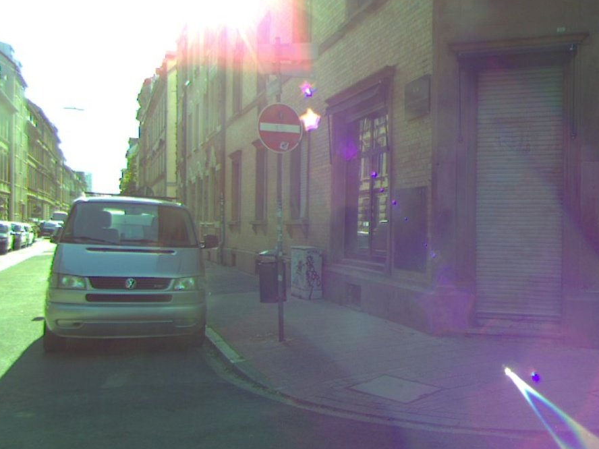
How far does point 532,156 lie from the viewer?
310 inches

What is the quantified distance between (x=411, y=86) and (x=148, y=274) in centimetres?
405

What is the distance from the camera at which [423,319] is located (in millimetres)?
8341

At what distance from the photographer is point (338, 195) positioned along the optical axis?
41.0 feet

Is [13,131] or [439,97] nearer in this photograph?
[439,97]

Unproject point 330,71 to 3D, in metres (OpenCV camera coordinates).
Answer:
(0.61, -2.73, 12.45)

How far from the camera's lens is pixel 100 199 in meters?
10.1

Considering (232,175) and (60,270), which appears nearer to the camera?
(60,270)

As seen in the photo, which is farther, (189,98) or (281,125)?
(189,98)

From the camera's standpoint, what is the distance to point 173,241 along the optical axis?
335 inches

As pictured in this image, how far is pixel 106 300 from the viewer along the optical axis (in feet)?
25.9

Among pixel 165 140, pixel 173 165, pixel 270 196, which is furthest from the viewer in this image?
pixel 165 140

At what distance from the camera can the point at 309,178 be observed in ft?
45.2

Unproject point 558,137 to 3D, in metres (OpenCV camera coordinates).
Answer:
(3.09, -1.00, 7.56)

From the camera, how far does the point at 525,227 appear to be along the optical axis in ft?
26.0

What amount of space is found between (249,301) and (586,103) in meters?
6.18

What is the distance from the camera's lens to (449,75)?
321 inches

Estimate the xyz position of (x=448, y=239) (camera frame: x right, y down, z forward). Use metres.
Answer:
(1.88, 0.18, 8.20)

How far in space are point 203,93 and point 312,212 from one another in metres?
18.5

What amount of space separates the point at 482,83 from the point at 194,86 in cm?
2575

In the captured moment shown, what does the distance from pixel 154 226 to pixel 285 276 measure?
5.56 metres

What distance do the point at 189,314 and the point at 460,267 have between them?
3.36 meters

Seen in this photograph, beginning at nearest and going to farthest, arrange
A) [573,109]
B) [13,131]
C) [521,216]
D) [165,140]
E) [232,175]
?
[573,109] < [521,216] < [232,175] < [165,140] < [13,131]
